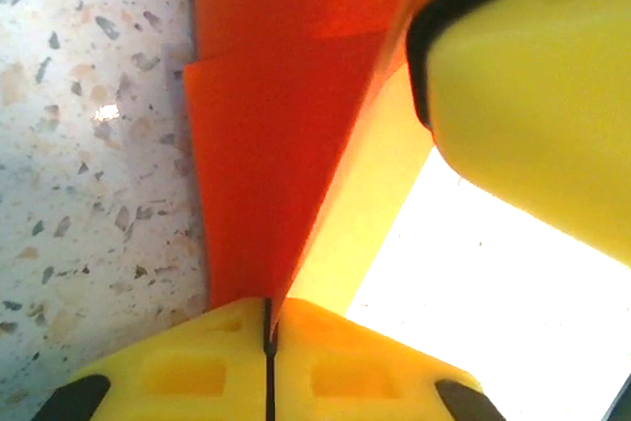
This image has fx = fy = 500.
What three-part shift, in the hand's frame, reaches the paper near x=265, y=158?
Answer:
0.001 meters to the left; 0.034 meters up; 0.004 meters forward
